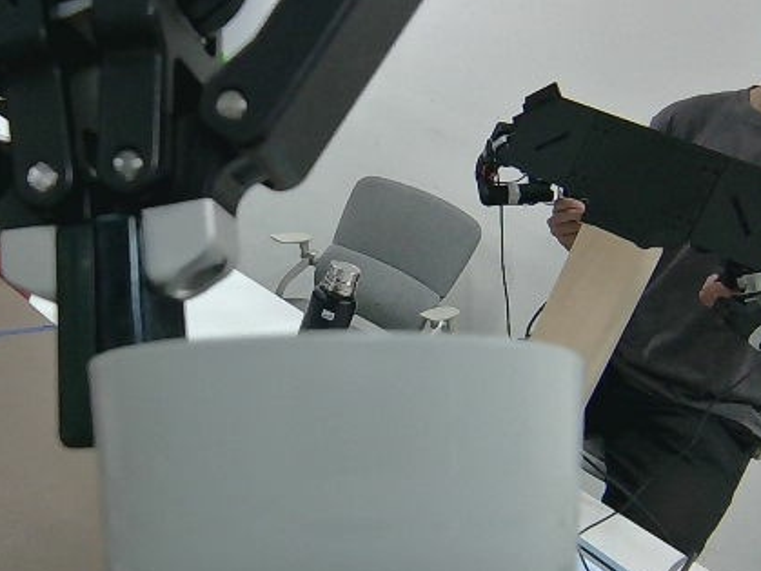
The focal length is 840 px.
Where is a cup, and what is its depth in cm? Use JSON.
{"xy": [329, 544], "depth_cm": 9.5}
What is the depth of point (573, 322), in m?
1.250
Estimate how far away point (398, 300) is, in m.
2.573
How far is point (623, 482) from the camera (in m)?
1.486
